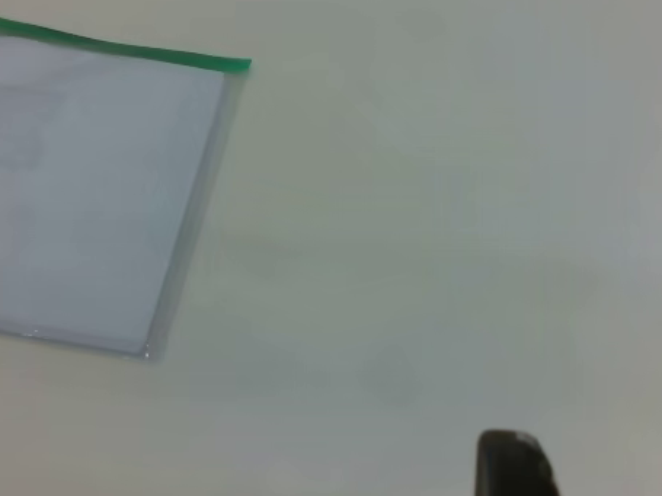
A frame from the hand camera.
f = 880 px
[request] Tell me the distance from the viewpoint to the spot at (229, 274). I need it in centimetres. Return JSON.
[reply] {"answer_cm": 52.5}
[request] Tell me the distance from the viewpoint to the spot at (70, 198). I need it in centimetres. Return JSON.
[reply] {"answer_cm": 54.5}
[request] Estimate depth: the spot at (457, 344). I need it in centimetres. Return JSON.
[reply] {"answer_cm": 51.0}
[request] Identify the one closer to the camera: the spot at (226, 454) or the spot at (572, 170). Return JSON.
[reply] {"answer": "spot at (226, 454)"}
